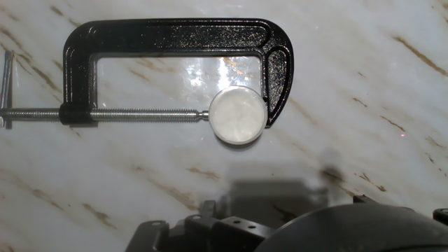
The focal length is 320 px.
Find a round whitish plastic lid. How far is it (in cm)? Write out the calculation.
Pixel: (239, 109)
Edge pixels: (209, 115), (267, 115)
Apparent span = 267 − 209 = 58 px
Actual span ≈ 6.4 cm
Distance from the camera = focal length × actual span ÷ apparent span = 320 × 6.4 ÷ 58 = 35.3 cm
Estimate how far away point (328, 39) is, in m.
0.422
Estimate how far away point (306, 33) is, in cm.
42.2
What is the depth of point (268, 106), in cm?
41.1
